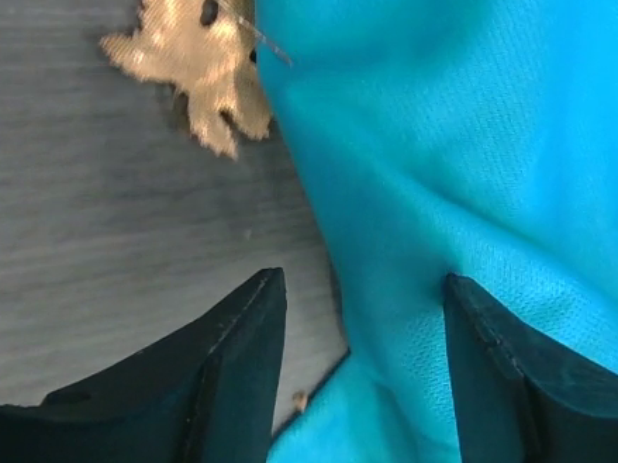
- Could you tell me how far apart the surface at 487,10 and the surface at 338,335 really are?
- 3.9 inches
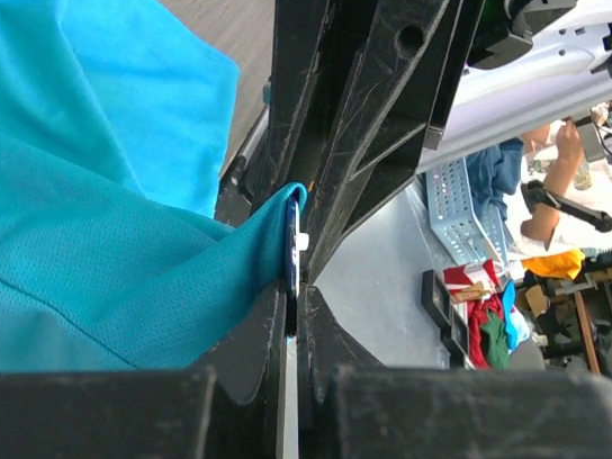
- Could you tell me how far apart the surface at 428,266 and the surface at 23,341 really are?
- 30.4 inches
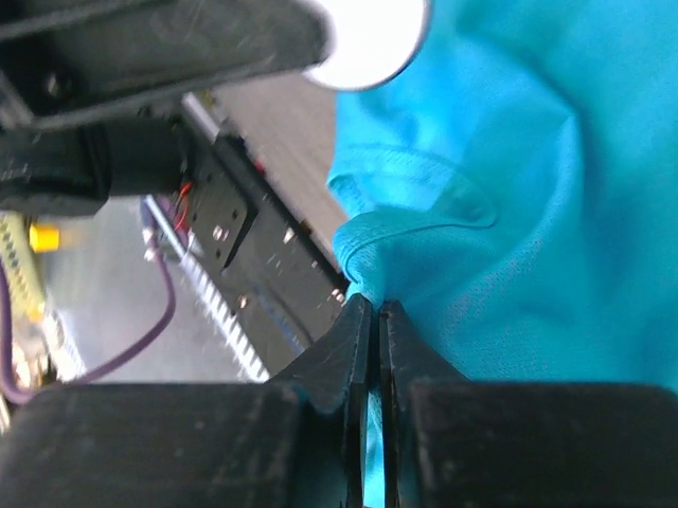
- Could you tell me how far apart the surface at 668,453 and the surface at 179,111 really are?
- 15.5 inches
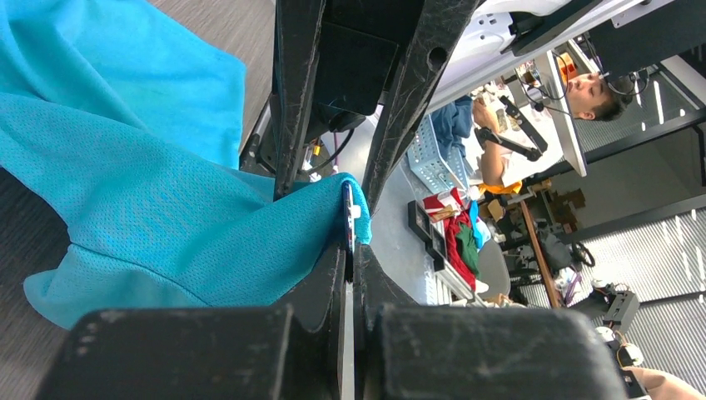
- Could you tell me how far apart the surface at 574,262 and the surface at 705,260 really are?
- 51.5 inches
